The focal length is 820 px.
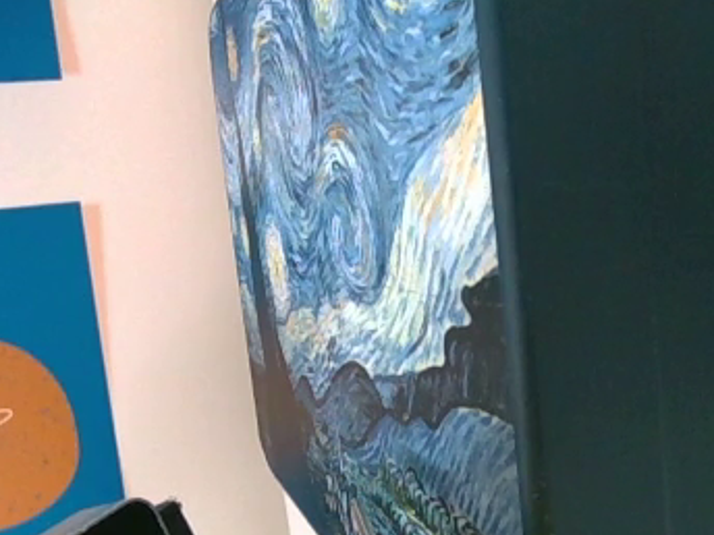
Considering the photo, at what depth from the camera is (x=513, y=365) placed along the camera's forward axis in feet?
0.28

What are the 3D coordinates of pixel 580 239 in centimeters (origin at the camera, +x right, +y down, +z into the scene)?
(2.4, -0.3, 8.5)

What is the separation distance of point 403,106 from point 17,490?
26.89 inches

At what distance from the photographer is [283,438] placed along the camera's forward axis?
21.6 centimetres

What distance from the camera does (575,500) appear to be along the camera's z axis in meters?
0.09

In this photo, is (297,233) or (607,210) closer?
(607,210)

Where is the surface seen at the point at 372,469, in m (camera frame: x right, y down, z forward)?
(0.003, 0.036, 0.142)

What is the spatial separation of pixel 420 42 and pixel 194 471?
677 mm

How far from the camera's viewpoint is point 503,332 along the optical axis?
87 millimetres

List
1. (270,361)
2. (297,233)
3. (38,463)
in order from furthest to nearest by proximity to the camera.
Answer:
1. (38,463)
2. (270,361)
3. (297,233)

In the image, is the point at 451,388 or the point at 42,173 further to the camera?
the point at 42,173

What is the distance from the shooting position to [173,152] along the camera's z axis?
74.9cm

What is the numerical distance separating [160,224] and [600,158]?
684mm

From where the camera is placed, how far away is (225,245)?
0.75 metres

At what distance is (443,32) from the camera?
0.09 meters

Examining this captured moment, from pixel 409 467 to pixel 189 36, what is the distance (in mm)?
701

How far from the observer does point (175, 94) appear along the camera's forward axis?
2.472 feet

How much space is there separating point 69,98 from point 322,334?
0.64 meters

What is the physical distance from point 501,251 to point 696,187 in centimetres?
2.4

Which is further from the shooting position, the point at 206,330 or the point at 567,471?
the point at 206,330

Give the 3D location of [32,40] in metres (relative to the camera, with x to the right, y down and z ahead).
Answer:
(-0.278, -0.194, 0.726)

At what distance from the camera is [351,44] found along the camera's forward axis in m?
0.12

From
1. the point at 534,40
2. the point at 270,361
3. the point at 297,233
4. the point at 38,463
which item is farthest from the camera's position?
the point at 38,463
